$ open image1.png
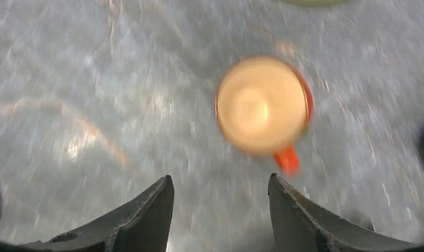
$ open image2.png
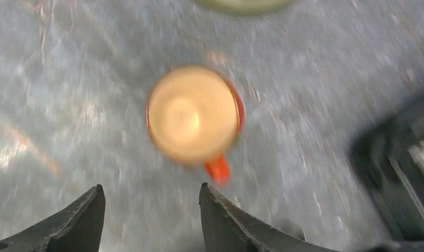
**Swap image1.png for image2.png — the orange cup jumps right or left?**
left

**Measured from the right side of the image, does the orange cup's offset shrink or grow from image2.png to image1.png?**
shrink

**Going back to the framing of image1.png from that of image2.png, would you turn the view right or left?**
left

